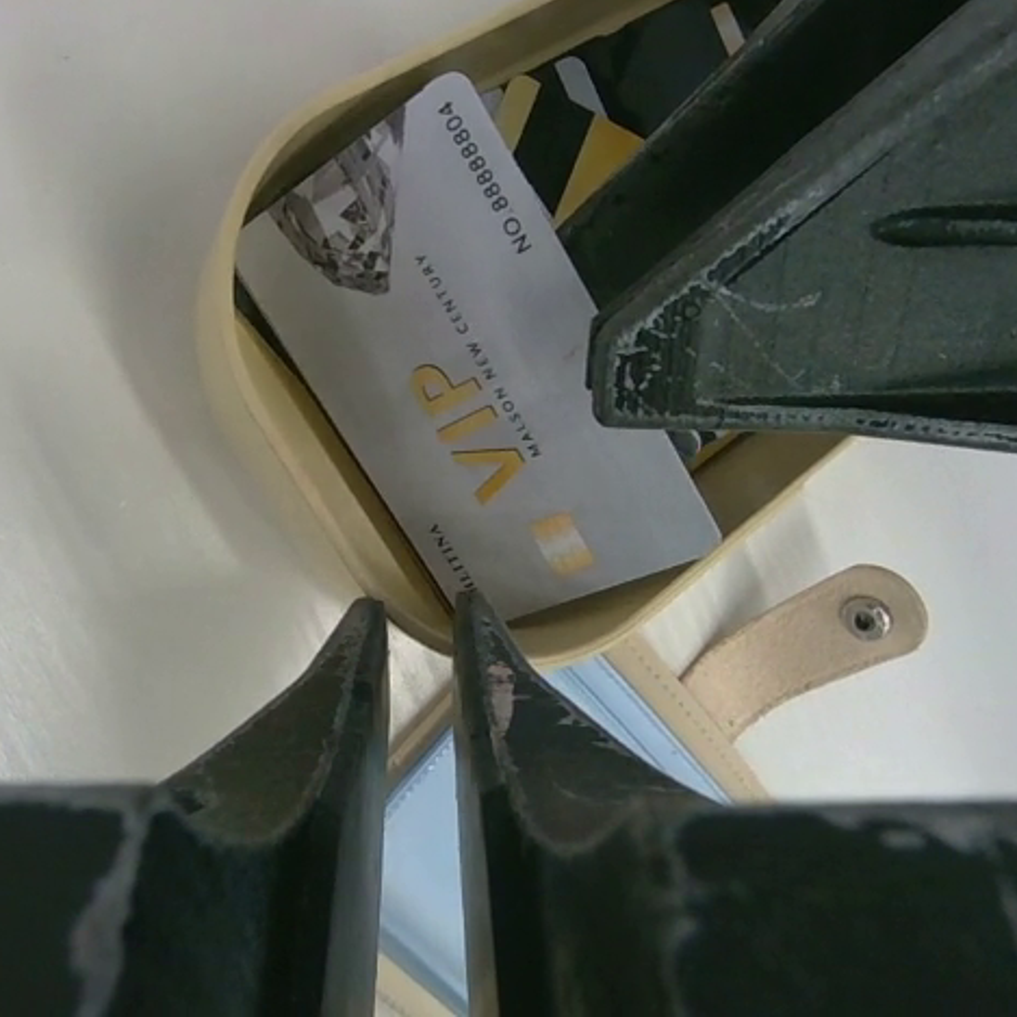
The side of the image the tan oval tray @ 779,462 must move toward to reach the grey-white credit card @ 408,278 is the left.
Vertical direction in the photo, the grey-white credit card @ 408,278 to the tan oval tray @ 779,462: down.
